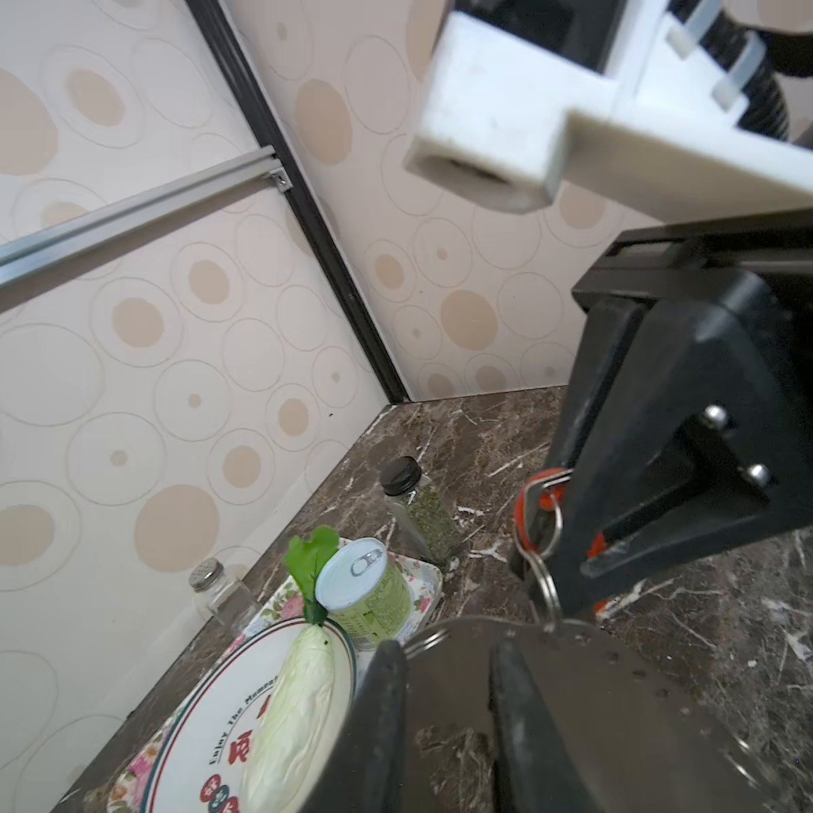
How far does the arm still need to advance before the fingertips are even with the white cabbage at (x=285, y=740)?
13.4cm
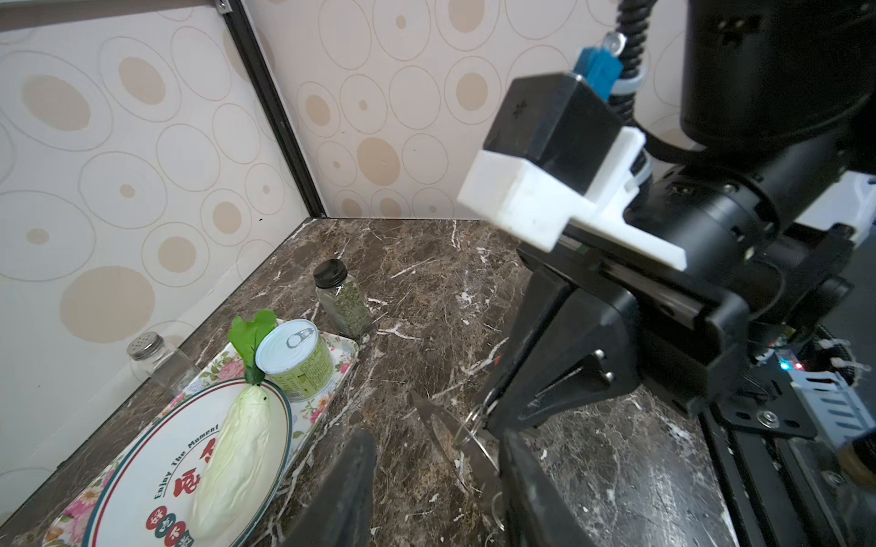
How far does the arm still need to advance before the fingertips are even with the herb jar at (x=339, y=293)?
28.3cm
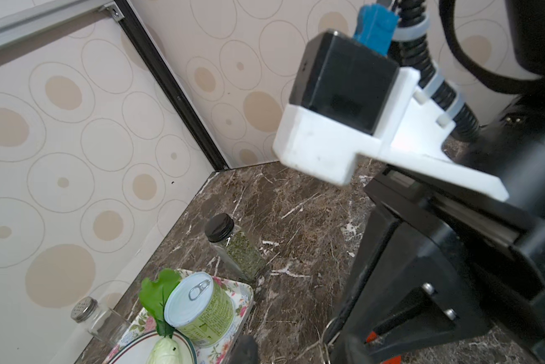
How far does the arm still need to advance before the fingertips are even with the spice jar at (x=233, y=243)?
27.0cm
